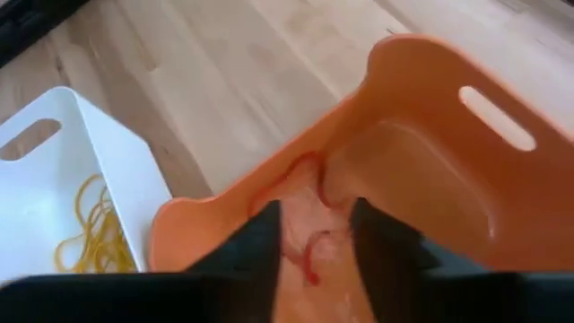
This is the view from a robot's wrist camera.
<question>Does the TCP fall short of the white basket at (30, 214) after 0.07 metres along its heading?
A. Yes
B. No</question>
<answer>A. Yes</answer>
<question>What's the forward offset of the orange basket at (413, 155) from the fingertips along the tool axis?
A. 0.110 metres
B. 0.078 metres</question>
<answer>A. 0.110 metres</answer>
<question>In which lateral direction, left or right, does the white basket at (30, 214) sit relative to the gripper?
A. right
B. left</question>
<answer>B. left</answer>
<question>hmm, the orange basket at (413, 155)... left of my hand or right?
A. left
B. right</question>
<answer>B. right</answer>
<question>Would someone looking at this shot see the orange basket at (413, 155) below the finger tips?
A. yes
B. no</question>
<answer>B. no</answer>
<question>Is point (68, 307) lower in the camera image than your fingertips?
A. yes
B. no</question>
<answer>A. yes</answer>
